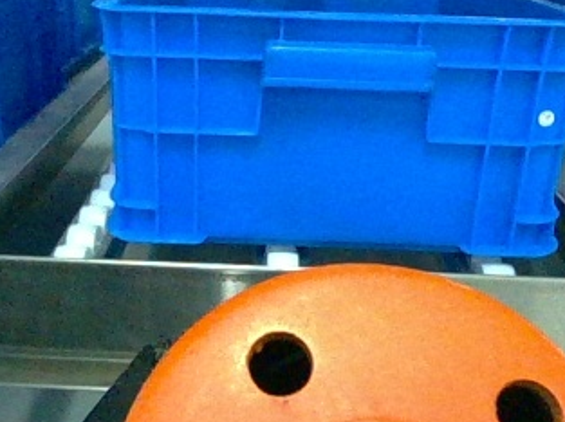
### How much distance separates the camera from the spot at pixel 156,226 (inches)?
19 in

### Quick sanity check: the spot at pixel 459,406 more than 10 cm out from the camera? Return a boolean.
false

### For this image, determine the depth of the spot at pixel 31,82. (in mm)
744 mm

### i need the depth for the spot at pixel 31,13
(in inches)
29 in

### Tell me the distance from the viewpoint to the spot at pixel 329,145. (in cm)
48 cm

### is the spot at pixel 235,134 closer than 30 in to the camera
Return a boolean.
true

